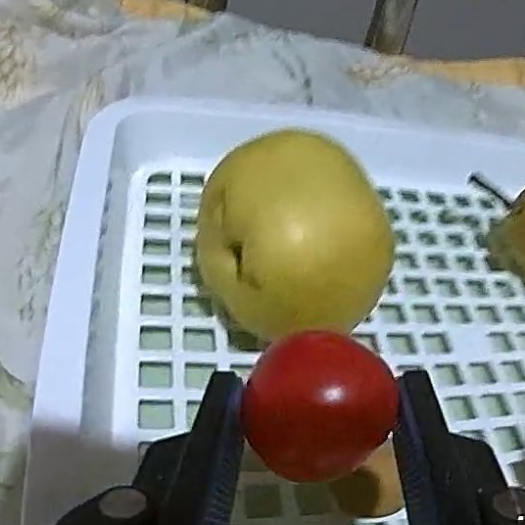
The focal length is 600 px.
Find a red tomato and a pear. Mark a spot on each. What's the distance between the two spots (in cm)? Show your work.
Red tomato: at (322, 401), depth ≈ 10.5 cm
Pear: at (295, 246), depth ≈ 17.8 cm
Offset across the image ≈ 2.7 cm
Depth offset = 17.8 - 10.5 = 7.3 cm
Distance = sqrt(offset across the image^2 + depth offset^2) = sqrt(2.7^2 + 7.3^2) = 7.8 cm
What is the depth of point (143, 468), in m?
0.09
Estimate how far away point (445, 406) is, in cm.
21.2
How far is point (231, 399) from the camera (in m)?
0.11
